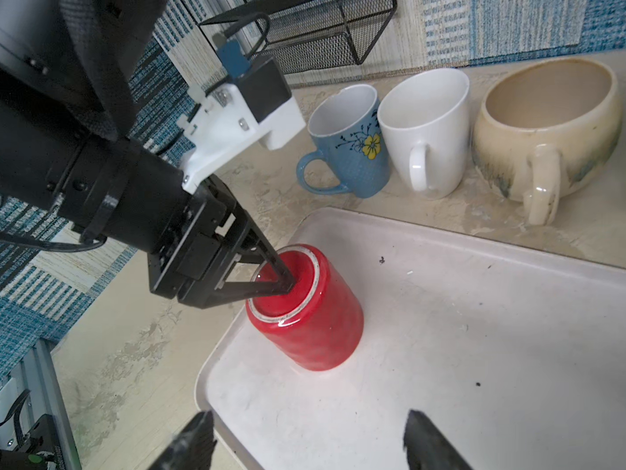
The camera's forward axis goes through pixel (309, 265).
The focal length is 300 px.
(1) Assuming camera axes x right, y down, z forward, what's the position vector of the yellow flower with respect to the gripper fingertips, in cm?
Solution: (6.9, -16.9, 23.6)
(2) Tell me the x, y, z offset in cm from the gripper's fingertips to the small jar, along camera axes x right, y down, z forward.
Solution: (0.2, -0.7, 14.0)
(3) Determine where the blue mug lies with respect to the gripper's fingertips, reporting x, y, z in cm with camera axes x right, y down, z forward.
Solution: (3.7, -17.8, 21.6)
